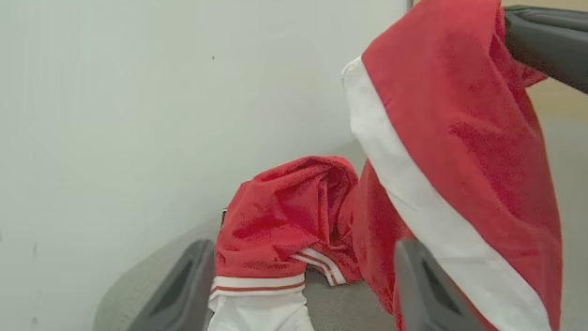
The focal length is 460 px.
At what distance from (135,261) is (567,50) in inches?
26.49

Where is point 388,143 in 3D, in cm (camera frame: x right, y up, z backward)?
(4.9, 1.1, -23.7)

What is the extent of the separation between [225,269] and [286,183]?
103 millimetres

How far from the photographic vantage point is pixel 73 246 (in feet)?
2.09

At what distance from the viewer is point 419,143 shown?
0.23 m

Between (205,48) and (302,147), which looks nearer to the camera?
(205,48)

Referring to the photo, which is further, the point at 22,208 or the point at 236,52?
the point at 236,52

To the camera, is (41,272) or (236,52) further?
(236,52)

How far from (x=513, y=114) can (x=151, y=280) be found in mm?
453

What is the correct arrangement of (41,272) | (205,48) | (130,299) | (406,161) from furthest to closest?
(205,48)
(41,272)
(130,299)
(406,161)

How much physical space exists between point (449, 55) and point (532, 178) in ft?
0.24

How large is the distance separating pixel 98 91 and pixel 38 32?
0.337 ft

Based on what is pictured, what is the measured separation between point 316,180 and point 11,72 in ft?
1.29

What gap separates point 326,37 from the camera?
3.783 ft

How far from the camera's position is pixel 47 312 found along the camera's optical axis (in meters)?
0.60

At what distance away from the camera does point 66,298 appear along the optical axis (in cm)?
63.0

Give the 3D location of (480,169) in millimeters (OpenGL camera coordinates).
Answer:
(90, -2, -217)

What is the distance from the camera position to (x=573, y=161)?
845 mm

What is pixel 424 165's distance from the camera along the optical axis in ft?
0.74

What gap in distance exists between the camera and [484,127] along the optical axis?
216 millimetres

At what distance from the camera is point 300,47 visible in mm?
1065

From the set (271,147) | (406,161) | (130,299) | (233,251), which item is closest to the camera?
(406,161)

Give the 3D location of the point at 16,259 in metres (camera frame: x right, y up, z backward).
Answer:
(-0.357, -0.119, -0.571)
